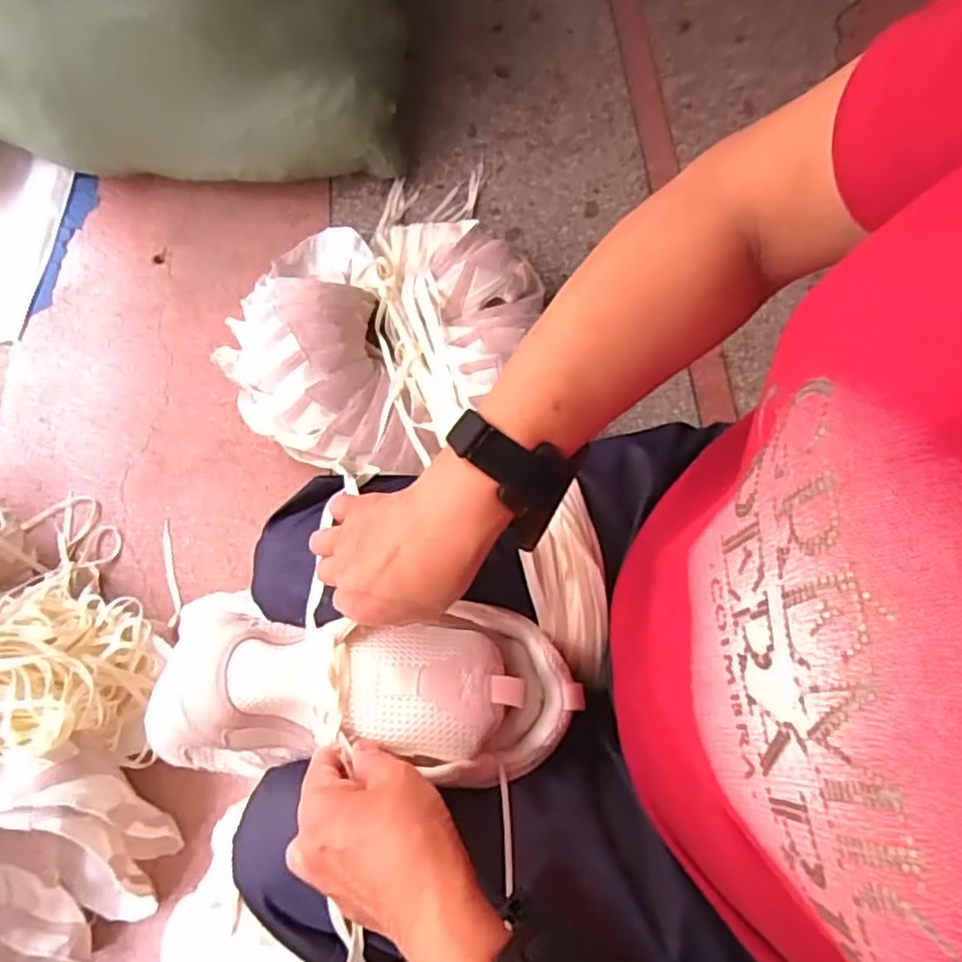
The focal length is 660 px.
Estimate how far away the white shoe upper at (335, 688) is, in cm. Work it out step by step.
Opposite edges: (157, 680), (581, 702)
Physical span ≈ 26.5 cm
Span in pixels = √((581 - 157)² + (702 - 680)²) = 425 px
Depth = focal length × physical span / span in pixels = 660 × 26.5 / 425 = 41.2 cm
